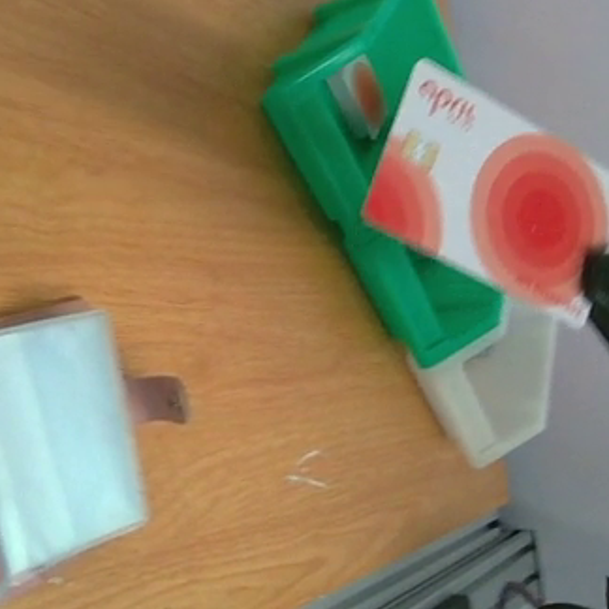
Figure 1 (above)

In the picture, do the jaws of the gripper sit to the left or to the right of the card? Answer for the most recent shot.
Left
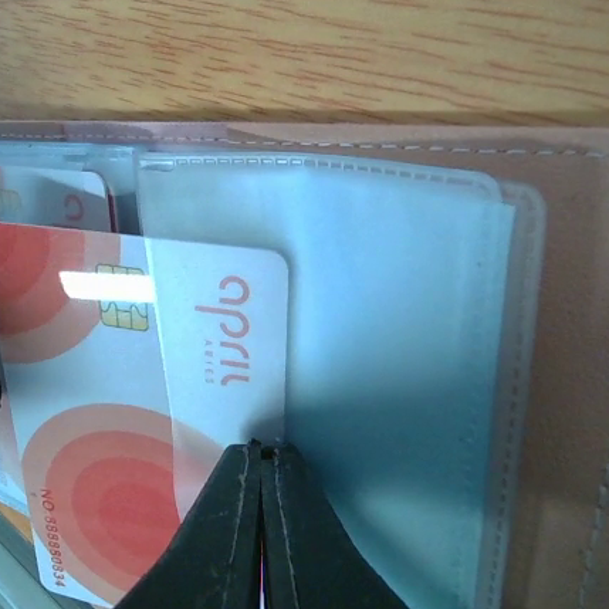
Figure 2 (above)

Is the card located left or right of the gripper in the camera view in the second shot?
Left
